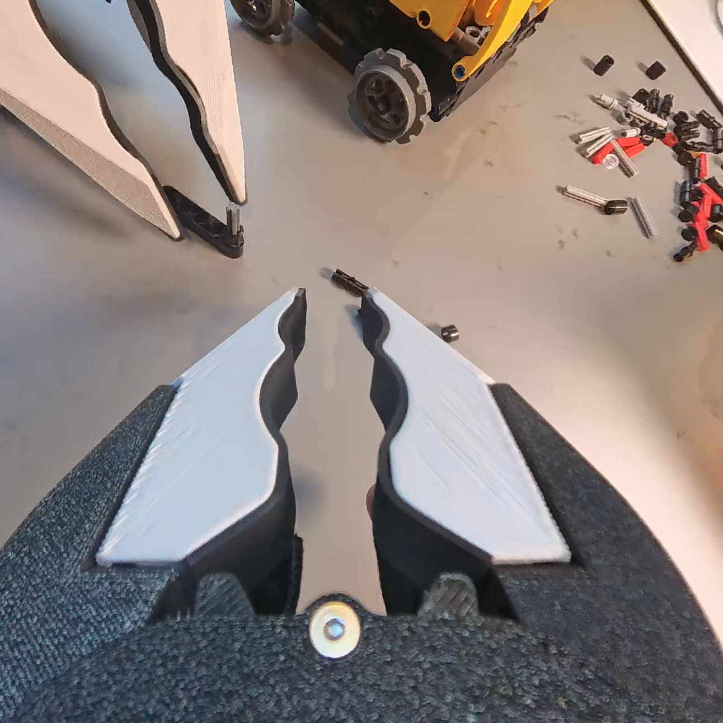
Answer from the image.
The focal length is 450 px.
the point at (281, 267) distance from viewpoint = 18 cm
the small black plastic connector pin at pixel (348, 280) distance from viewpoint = 19 cm
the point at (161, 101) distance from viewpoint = 19 cm
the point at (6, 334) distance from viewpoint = 15 cm
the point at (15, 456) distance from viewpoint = 14 cm
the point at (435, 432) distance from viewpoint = 8 cm
